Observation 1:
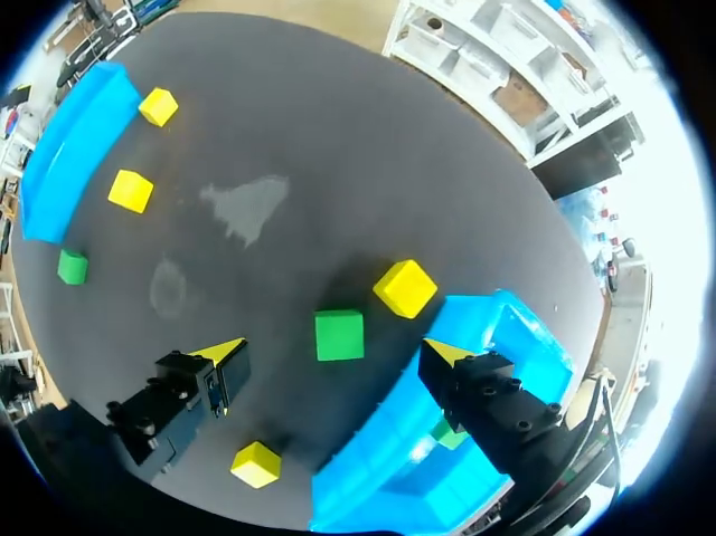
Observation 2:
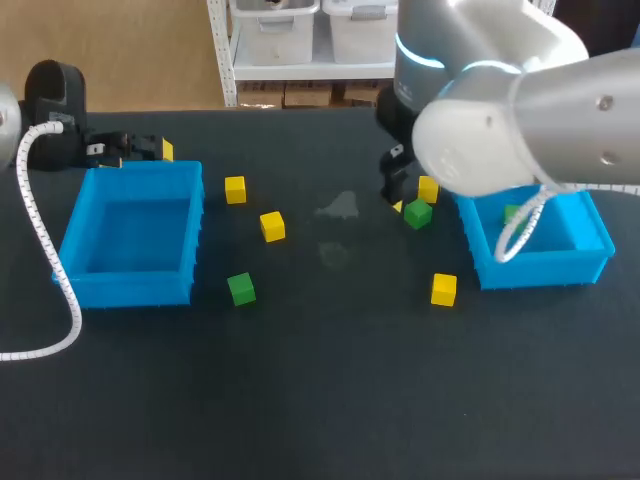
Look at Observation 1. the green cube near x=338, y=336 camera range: 139 mm
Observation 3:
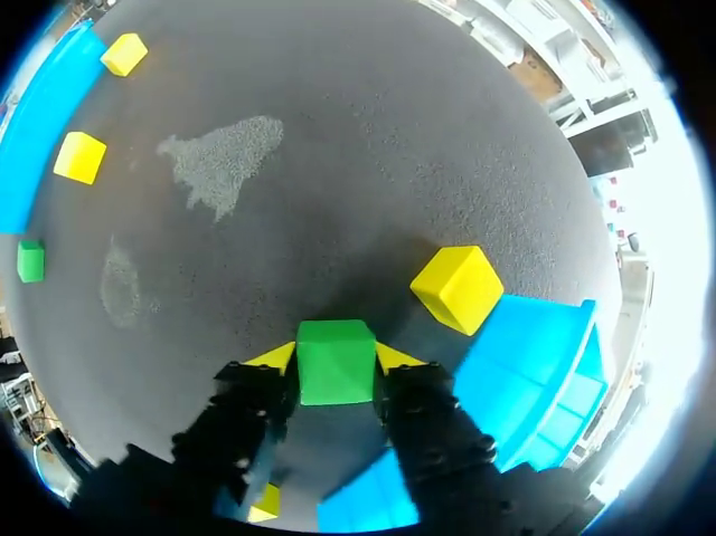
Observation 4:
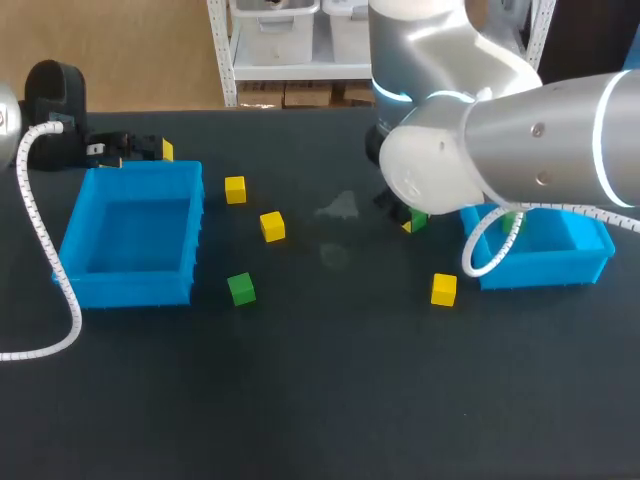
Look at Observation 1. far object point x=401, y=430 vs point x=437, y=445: point x=437, y=445
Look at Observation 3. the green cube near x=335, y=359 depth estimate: 82 mm
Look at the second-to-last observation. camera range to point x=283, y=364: 78 mm
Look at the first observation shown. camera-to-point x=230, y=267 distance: 164 mm
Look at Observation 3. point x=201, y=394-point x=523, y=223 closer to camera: point x=201, y=394
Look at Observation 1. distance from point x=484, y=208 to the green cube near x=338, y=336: 176 mm
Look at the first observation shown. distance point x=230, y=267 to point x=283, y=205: 61 mm
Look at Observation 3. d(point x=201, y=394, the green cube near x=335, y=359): 87 mm
